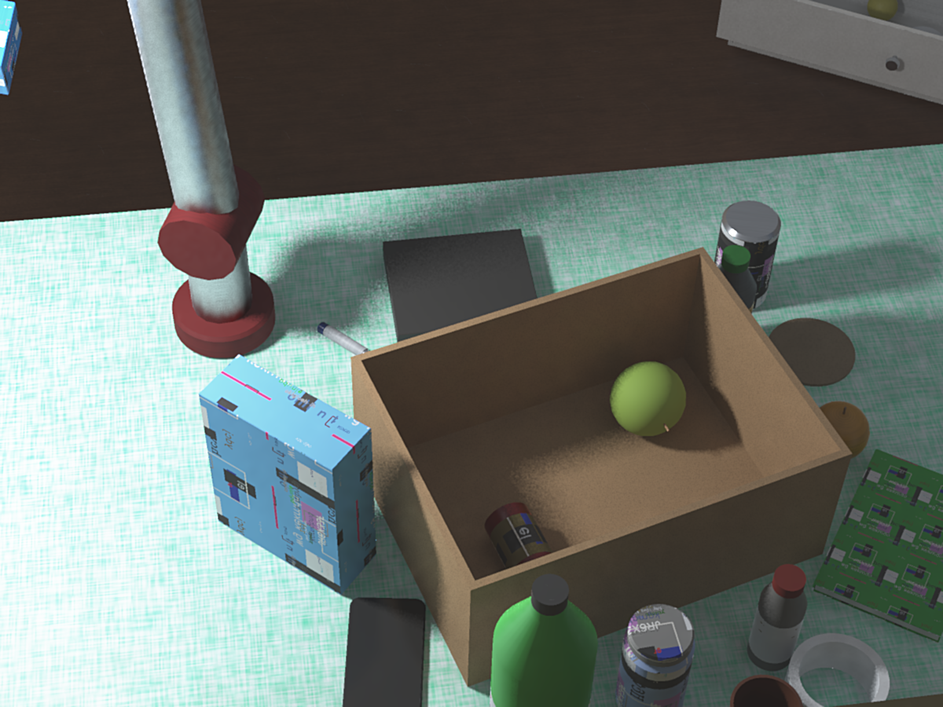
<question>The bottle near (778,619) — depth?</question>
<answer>I'd estimate 1.67 meters.</answer>
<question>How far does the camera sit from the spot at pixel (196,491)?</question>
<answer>Roughly 1.87 meters.</answer>
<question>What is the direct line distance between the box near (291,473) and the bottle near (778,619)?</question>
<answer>Looks like 0.48 meters.</answer>
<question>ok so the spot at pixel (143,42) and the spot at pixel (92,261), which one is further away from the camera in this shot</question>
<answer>It's the spot at pixel (92,261).</answer>
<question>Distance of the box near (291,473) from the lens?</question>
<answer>1.68 meters, roughly.</answer>
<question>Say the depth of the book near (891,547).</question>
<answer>Approximately 1.82 meters.</answer>
